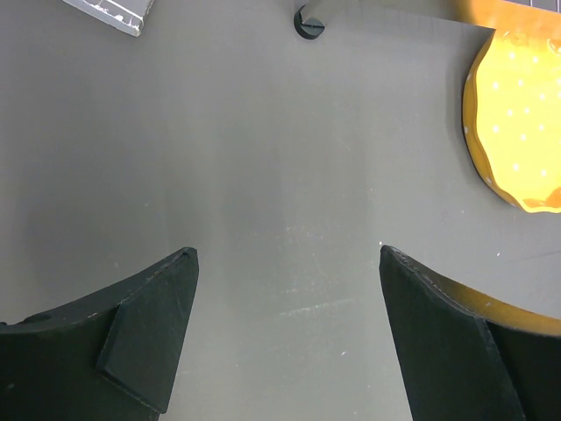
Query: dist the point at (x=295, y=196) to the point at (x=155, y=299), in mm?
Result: 164 mm
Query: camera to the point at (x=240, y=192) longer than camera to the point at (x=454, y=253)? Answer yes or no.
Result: no
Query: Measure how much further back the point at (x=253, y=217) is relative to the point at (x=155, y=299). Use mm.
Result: 139 mm
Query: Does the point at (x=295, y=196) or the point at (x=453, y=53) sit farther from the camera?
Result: the point at (x=453, y=53)
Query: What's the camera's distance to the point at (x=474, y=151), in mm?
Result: 314 mm
